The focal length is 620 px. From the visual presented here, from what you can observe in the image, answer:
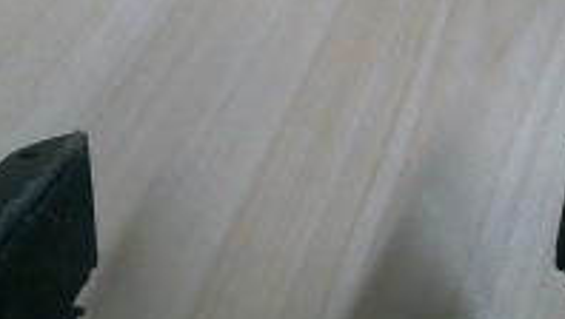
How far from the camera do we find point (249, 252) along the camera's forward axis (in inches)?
4.73

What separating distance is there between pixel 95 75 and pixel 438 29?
7.7 cm

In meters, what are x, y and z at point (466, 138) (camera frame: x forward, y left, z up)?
(0.134, -0.040, 0.005)

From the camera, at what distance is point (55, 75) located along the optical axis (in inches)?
4.92

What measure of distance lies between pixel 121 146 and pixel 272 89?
33 mm

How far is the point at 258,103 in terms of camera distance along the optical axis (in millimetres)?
130

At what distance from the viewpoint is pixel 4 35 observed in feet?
0.41

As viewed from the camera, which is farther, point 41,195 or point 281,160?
point 281,160

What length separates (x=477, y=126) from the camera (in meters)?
0.14

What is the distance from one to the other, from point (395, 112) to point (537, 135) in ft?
0.11

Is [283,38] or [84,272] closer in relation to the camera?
[84,272]

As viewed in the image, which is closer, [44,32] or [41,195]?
[41,195]

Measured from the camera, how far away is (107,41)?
12.9 centimetres

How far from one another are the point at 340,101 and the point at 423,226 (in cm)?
3.1

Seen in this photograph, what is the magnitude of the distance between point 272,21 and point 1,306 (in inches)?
3.49

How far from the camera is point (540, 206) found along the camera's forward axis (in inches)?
5.20

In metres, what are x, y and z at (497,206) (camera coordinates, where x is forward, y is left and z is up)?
(0.131, -0.045, -0.010)

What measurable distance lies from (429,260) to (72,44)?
0.09 meters

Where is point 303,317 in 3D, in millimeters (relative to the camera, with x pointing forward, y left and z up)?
(118, -4, -30)

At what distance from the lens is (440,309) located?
4.82 inches

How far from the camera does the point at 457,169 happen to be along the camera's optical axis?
13.2 centimetres
